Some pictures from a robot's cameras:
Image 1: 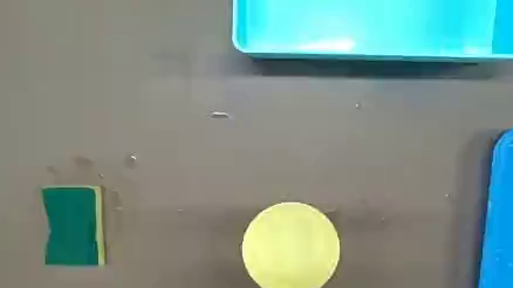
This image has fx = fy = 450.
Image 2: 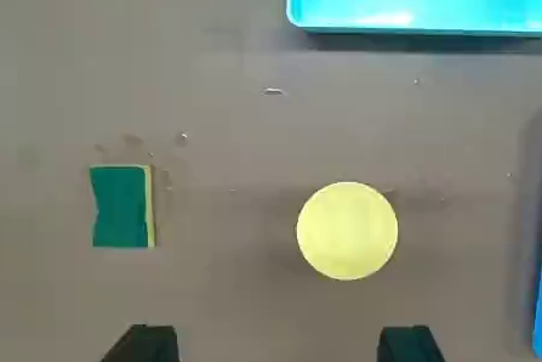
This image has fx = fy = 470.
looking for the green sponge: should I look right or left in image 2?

left

